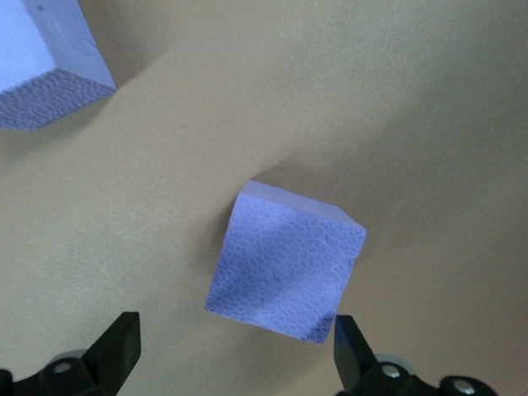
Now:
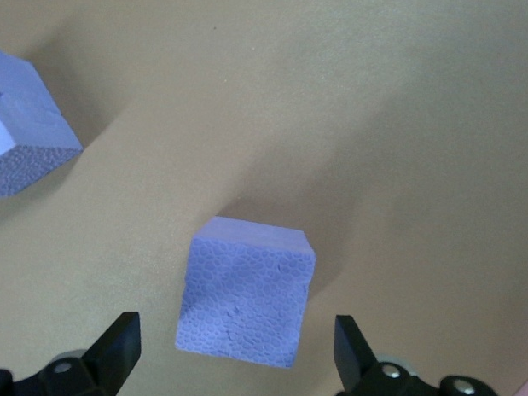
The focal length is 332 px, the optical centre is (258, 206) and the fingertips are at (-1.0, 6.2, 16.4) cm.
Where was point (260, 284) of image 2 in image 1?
[304, 253]
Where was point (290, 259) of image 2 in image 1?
[340, 231]
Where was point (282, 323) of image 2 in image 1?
[321, 296]
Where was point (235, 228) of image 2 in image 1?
[275, 193]
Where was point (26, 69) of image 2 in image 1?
out of view
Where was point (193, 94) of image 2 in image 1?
[243, 44]
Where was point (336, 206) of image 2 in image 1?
[377, 185]
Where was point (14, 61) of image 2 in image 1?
out of view
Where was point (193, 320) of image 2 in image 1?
[227, 283]
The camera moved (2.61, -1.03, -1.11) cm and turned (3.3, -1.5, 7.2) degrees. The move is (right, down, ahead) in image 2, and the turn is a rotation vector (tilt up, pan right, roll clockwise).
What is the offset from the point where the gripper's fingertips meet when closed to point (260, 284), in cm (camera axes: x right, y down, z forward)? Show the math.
Same point in image 1: (304, 253)
Lens distortion: small
Corrected for the turn = (304, 253) rotated by (-3.3, 1.5, -7.2) degrees = (320, 266)
Disparity in x = 320 - 260 = 60 px
Pixels from centre = 320 - 258 = 62 px
Depth = (focal length · move right - pixels from centre · move ahead) / disparity = (332 · 2.61 - 62 · (-1.11)) / 60 = (866.52 - (-68.82)) / 60 = 935.34 / 60 = 15.6 cm
Right of the camera = (x - centre x) · depth / focal length = (260 - 258) · 15.6 / 332 = 0.1 cm
Down from the camera = (y - centre y) · depth / focal length = (284 - 206) · 15.6 / 332 = 3.7 cm
Offset = (right, down, depth) - fingertips = (0.1, 3.7, 15.6) - (-1.0, 6.2, 16.4) = (1.1, -2.5, -0.8) cm
Between the fingers? no
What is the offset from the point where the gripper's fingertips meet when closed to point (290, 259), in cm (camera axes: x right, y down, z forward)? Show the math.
Same point in image 1: (340, 231)
Lens distortion: small
Corrected for the turn = (340, 231) rotated by (-3.3, 1.5, -7.2) degrees = (353, 239)
Disparity in x = 353 - 290 = 63 px
Pixels from centre = 353 - 258 = 95 px
Depth = (focal length · move right - pixels from centre · move ahead) / disparity = (332 · 2.61 - 95 · (-1.11)) / 63 = (866.52 - (-105.45)) / 63 = 971.97 / 63 = 15.4 cm
Right of the camera = (x - centre x) · depth / focal length = (290 - 258) · 15.4 / 332 = 1.5 cm
Down from the camera = (y - centre y) · depth / focal length = (259 - 206) · 15.4 / 332 = 2.5 cm
Offset = (right, down, depth) - fingertips = (1.5, 2.5, 15.4) - (-1.0, 6.2, 16.4) = (2.5, -3.7, -1.0) cm
Between the fingers? no
